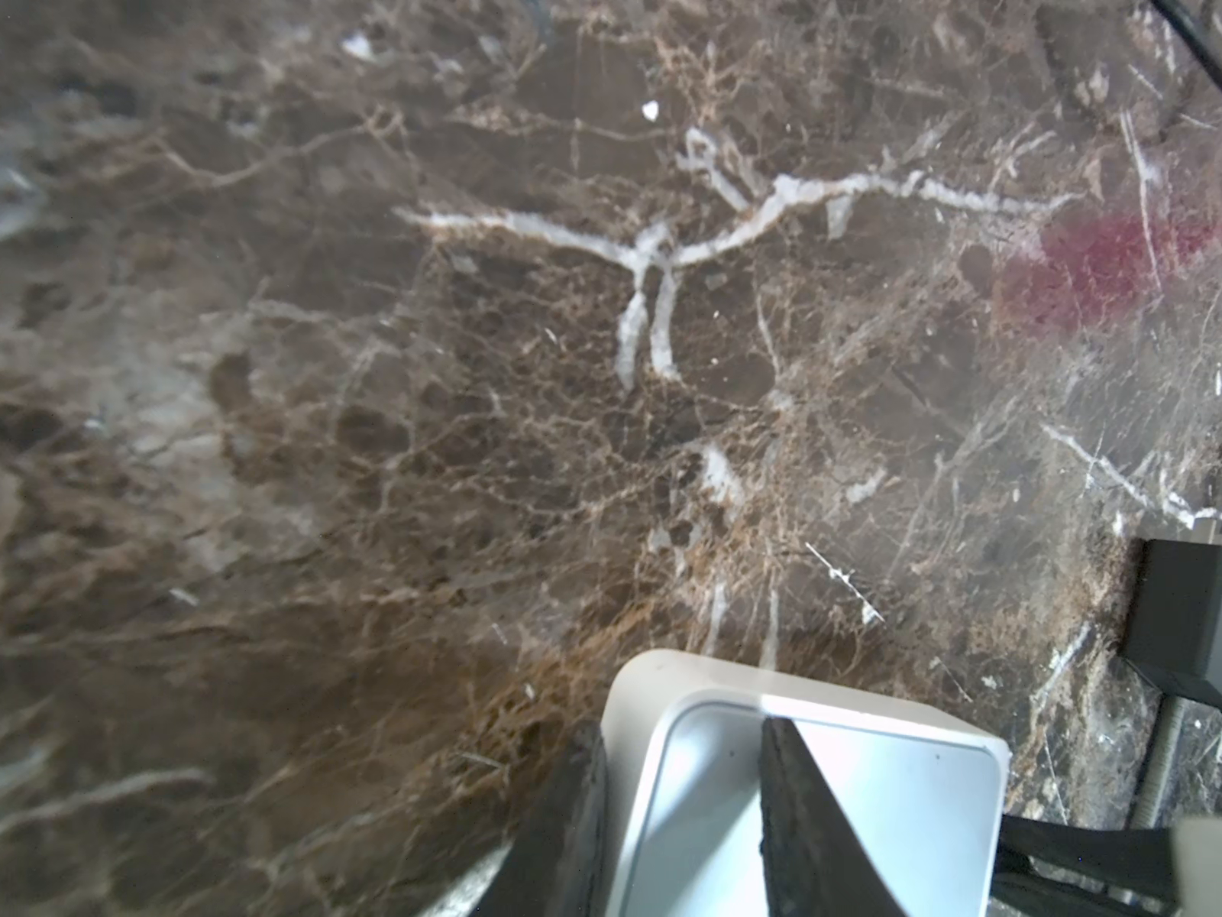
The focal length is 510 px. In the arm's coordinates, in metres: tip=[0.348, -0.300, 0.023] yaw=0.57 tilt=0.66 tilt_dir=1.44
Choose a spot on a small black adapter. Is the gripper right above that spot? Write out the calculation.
Small black adapter: pixel (1190, 625)
Where the gripper would land: (676, 756)
Offset right in the picture ≈ 0.211 m
Offset up in the picture ≈ -0.005 m (measured parallel to the ground, though from here the point appears above the landing spot)
Picture right, in the arm's axes = (cos(yaw), sin(yaw)) = (cos(0.57), sin(0.57)) = (0.842, 0.540)
Picture up, in the arm's axes = (-sin(yaw), cos(yaw)) = (-0.540, 0.842)
Move = offset right * picture right + offset up * picture up = 0.211 * (0.842, 0.540) + (-0.005) * (-0.540, 0.842) = (0.180, 0.110) m
Goal = tip + move = (0.348, -0.300) + (0.180, 0.110) = (0.528, -0.190) m
Distance to move = sqrt(0.180^2 + 0.110^2) = 0.211 m
Lined up (within 0.02 m)? 0.211 >= 0.02, so no
